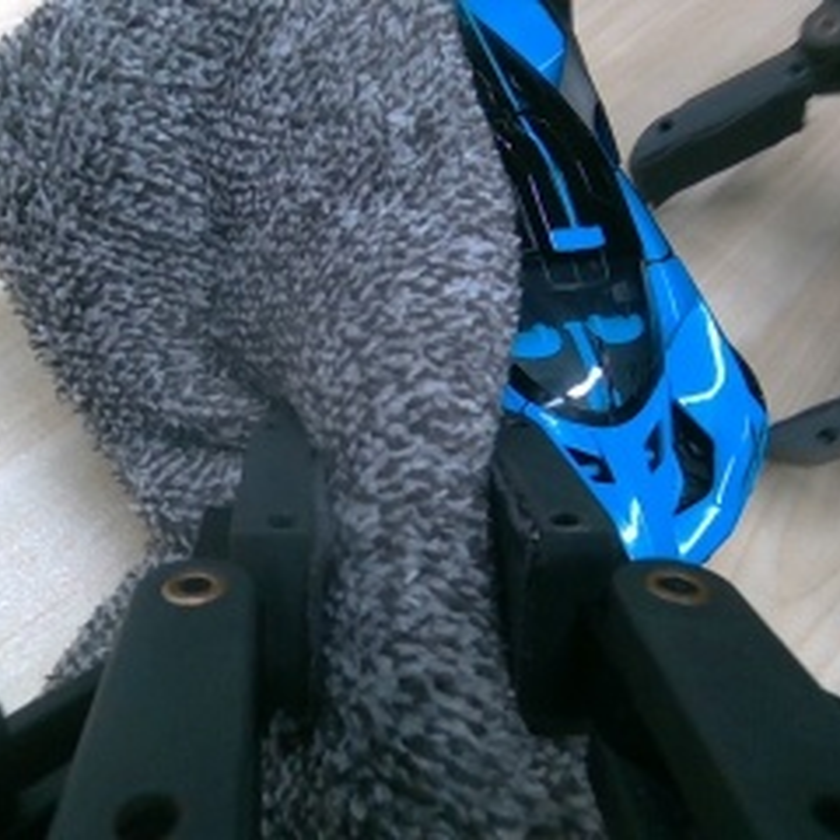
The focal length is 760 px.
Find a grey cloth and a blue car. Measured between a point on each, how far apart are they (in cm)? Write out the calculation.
Grey cloth: pixel (218, 159), depth ≈ 9.8 cm
Blue car: pixel (631, 383), depth ≈ 13.8 cm
Offset across the image ≈ 7.5 cm
Depth offset = 13.8 - 9.8 = 4.0 cm
Distance = sqrt(offset across the image^2 + depth offset^2) = sqrt(7.5^2 + 4.0^2) = 8.5 cm
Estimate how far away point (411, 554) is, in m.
0.078
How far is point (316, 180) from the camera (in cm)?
9.5
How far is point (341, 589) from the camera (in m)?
0.079
